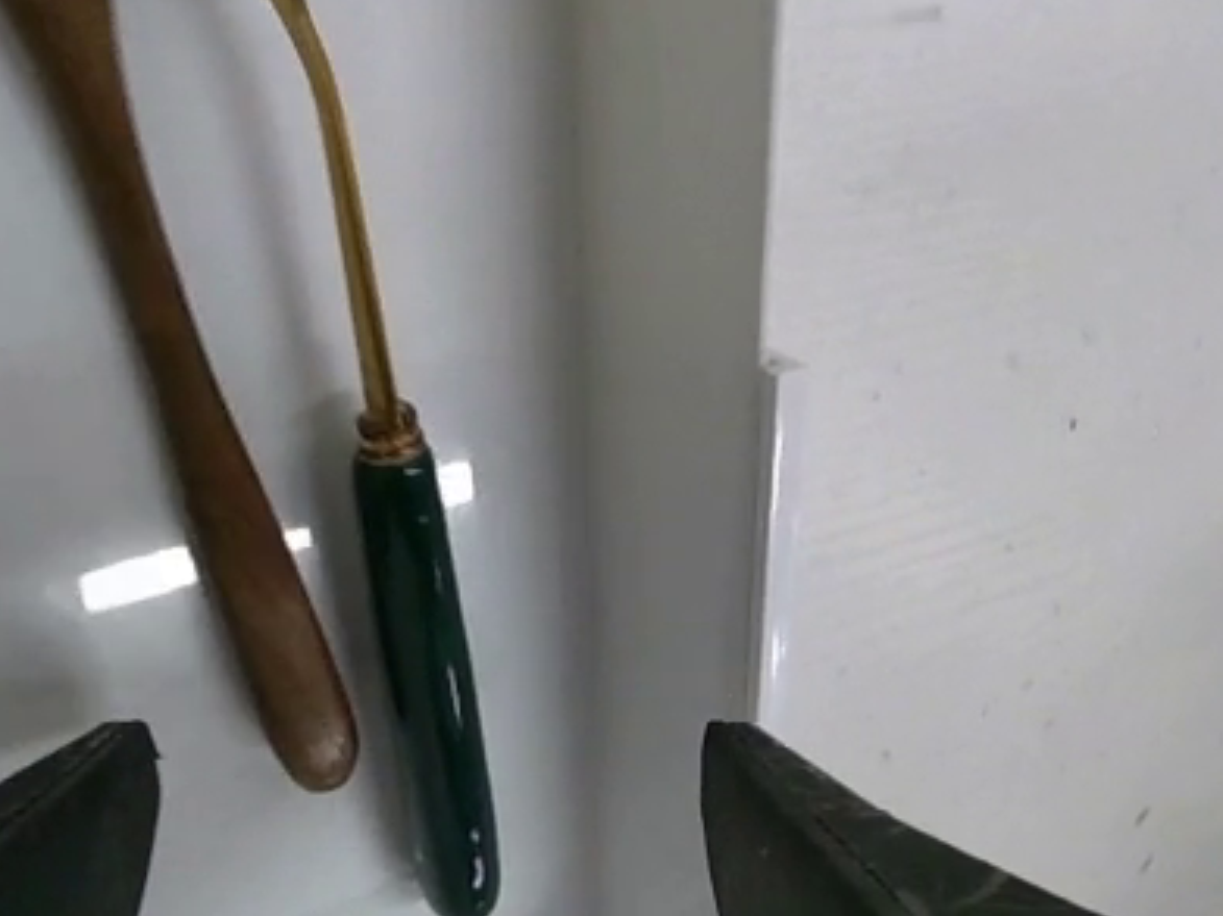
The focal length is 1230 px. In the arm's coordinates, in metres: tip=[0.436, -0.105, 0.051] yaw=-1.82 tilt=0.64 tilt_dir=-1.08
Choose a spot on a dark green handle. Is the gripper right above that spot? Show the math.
Dark green handle: at (417, 633)
Going straight down, the gripper lands at: (351, 673)
Offset right in the image ≈ 0.008 m
Offset up in the image ≈ 0.006 m
Image right, in the arm's axes = (cos(yaw), sin(yaw)) = (cos(-1.82), sin(-1.82)) = (-0.247, -0.969)
Image up, in the arm's axes = (-sin(yaw), cos(yaw)) = (0.969, -0.247)
Move = offset right × image right + offset up × image up = 0.008 × (-0.247, -0.969) + 0.006 × (0.969, -0.247) = (0.004, -0.009) m
Goal = tip + move = (0.436, -0.105) + (0.004, -0.009) = (0.440, -0.114) m
Length of the move = √(0.004² + (-0.009)²) = 0.010 m
Lined up (within 0.02 m)? 0.010 < 0.02, so yes
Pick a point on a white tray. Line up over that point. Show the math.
White tray: at (699, 470)
Going straight down, the gripper lands at: (351, 673)
Offset right in the image ≈ 0.042 m
Offset up in the image ≈ 0.027 m
Image right, in the arm's axes = (cos(yaw), sin(yaw)) = (cos(-1.82), sin(-1.82)) = (-0.247, -0.969)
Image up, in the arm's axes = (-sin(yaw), cos(yaw)) = (0.969, -0.247)
Move = offset right × image right + offset up × image up = 0.042 × (-0.247, -0.969) + 0.027 × (0.969, -0.247) = (0.016, -0.047) m
Goal = tip + move = (0.436, -0.105) + (0.016, -0.047) = (0.452, -0.152) m
Length of the move = √(0.016² + (-0.047)²) = 0.050 m
Lined up before moving (within 0.02 m)? 0.050 ≥ 0.02, so no
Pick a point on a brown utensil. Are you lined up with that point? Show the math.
Brown utensil: at (167, 317)
Going straight down, the gripper lands at: (351, 673)
Offset right in the image ≈ -0.019 m
Offset up in the image ≈ 0.051 m
Image right, in the arm's axes = (cos(yaw), sin(yaw)) = (cos(-1.82), sin(-1.82)) = (-0.247, -0.969)
Image up, in the arm's axes = (-sin(yaw), cos(yaw)) = (0.969, -0.247)
Move = offset right × image right + offset up × image up = -0.019 × (-0.247, -0.969) + 0.051 × (0.969, -0.247) = (0.054, 0.006) m
Goal = tip + move = (0.436, -0.105) + (0.054, 0.006) = (0.490, -0.099) m
Length of the move = √(0.054² + 0.006²) = 0.054 m
Lined up (within 0.02 m)? 0.054 ≥ 0.02, so no
